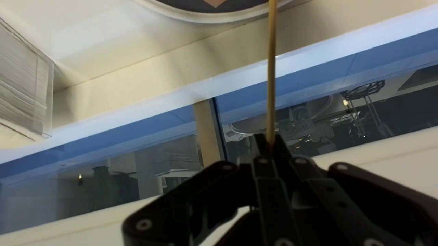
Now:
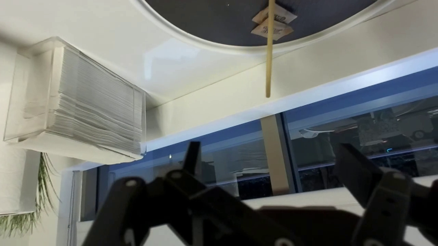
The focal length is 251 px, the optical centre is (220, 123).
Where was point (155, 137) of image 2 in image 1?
[64, 123]
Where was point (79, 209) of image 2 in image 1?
out of view
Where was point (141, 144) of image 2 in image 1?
[45, 125]
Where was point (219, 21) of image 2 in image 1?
out of view
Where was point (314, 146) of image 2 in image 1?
[240, 149]
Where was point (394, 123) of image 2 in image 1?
[309, 122]
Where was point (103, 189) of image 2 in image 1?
out of view
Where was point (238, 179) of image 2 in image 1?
[164, 183]
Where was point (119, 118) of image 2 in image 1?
[13, 84]
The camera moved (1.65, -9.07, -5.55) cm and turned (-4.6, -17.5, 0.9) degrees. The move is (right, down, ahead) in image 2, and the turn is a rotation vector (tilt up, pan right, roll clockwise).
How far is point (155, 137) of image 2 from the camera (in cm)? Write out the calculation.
Same point in image 1: (64, 123)
Lens distortion: small
Without the rotation = (64, 123) rotated by (4.6, 17.5, -0.9) degrees = (155, 106)
Parallax in y = 106 − 137 = -31 px
Pixels from centre = 106 − 123 = -17 px
Depth = (focal length × move down − pixels from centre × move ahead) ÷ parallax = (251 × (-9.07) − (-17) × (-5.55)) ÷ (-31) = (-2276.57 − 94.35) ÷ (-31) = -2370.92 ÷ (-31) = 76.5 cm
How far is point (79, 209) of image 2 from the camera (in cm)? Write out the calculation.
Same point in image 1: out of view, so can't triangulate
Estimated depth ≈ 108.4 cm
